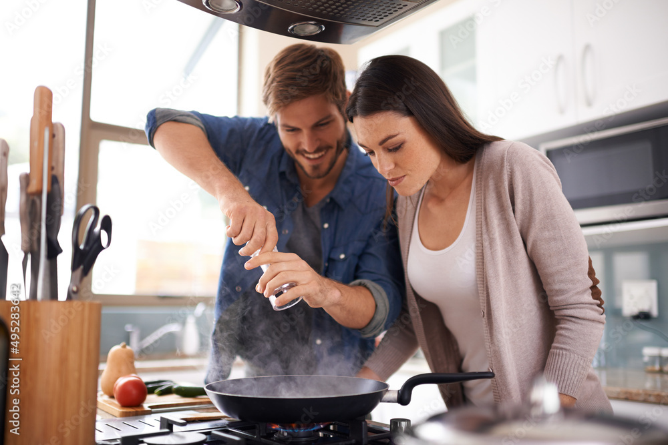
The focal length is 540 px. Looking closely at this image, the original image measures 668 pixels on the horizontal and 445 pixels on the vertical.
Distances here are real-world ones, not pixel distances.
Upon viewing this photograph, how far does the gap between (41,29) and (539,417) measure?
122 inches

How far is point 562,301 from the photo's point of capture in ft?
3.23

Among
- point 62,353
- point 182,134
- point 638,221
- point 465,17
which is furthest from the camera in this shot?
point 465,17

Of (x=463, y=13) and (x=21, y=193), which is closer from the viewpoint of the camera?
(x=21, y=193)

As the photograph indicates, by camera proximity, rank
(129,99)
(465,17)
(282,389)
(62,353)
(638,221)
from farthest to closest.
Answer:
(129,99)
(465,17)
(638,221)
(282,389)
(62,353)

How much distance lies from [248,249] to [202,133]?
473 mm

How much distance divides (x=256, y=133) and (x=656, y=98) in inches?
55.6

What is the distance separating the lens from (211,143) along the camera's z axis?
139cm

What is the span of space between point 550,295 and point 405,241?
0.35 metres

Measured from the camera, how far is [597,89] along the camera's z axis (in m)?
2.04

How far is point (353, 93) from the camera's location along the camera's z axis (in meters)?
1.17

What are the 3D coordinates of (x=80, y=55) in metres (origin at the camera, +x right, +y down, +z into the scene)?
(-1.38, -0.91, 2.93)

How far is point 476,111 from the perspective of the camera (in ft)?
8.34

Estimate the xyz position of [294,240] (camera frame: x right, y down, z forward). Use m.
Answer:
(-0.10, 0.05, 1.42)

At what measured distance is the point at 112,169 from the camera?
2969 millimetres

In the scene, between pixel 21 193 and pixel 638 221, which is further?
pixel 638 221

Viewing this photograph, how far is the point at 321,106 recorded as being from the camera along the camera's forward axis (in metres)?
1.28

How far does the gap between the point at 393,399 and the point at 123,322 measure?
7.70 ft

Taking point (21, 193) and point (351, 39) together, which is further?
point (351, 39)

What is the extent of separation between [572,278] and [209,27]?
122 inches

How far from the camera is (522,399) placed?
41.4 inches

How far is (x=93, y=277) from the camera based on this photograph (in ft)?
9.08

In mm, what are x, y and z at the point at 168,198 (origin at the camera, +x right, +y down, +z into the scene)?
(-952, -138, 3078)
